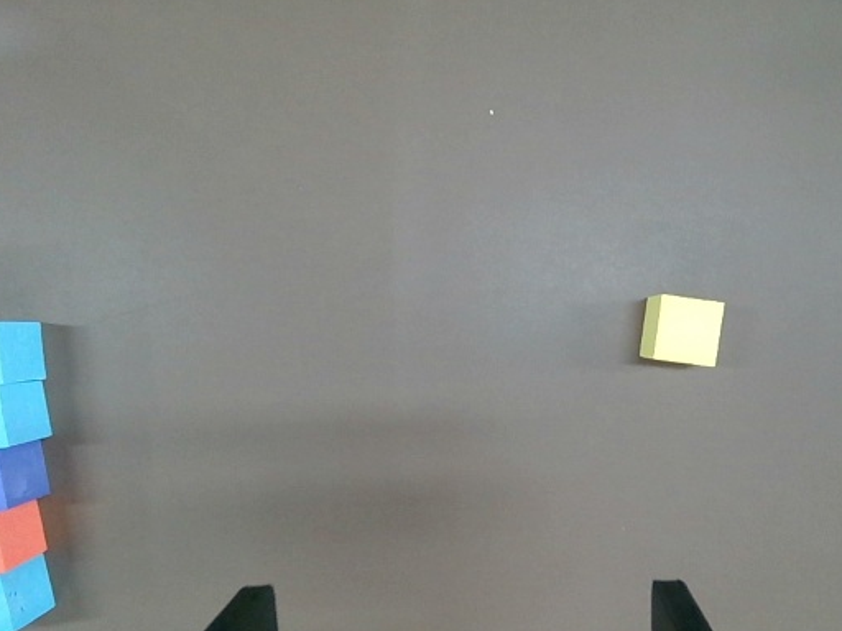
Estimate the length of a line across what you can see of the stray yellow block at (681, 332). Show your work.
True size ≈ 6.0 cm
Edge pixels: (677, 361), (686, 298)
Apparent size = √((686 − 677)² + (361 − 298)²) = 64 px
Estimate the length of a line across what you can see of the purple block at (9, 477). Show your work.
True size ≈ 5.7 cm
Edge pixels: (3, 449), (15, 505)
Apparent size = √((15 − 3)² + (505 − 449)²) = 57 px
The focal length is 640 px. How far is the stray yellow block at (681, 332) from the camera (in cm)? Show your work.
Depth = focal length × true size / apparent size = 640 × 6.0 / 64 = 60.0 cm
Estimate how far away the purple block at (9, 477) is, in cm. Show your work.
Depth = focal length × true size / apparent size = 640 × 5.7 / 57 = 64.0 cm
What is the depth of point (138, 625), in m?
0.670
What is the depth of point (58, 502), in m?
0.659
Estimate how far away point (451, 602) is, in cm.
67.3
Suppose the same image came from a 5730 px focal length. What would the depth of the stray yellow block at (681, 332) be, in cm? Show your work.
Depth = focal length × true size / apparent size = 5730 × 6.0 / 64 = 537.2 cm
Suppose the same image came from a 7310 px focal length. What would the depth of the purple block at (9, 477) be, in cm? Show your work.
Depth = focal length × true size / apparent size = 7310 × 5.7 / 57 = 731.0 cm
